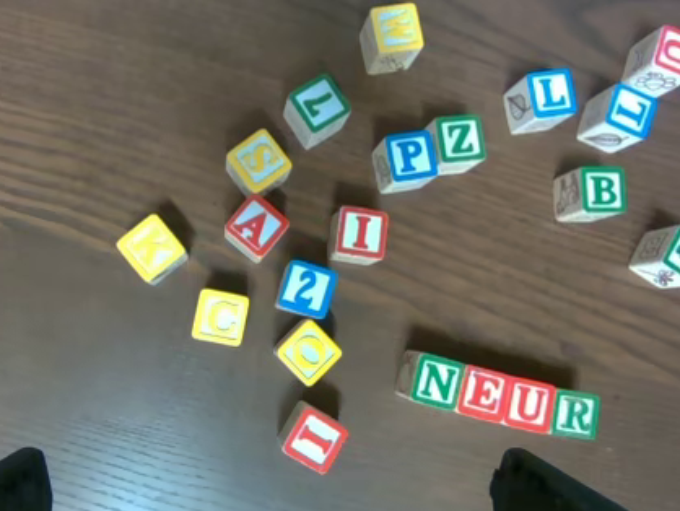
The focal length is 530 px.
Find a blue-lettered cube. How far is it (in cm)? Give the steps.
Location: (308, 288)
Edge pixels: (282, 282), (332, 296)
Size in pixels = sqrt((332 - 282)**2 + (296 - 282)**2) = 52 px
Actual size ~ 3.1 cm
Distance = focal length * actual size / size in pixels = 530 * 3.1 / 52 = 31.6 cm
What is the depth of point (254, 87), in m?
0.353
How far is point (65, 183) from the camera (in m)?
0.339
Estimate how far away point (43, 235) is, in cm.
33.6
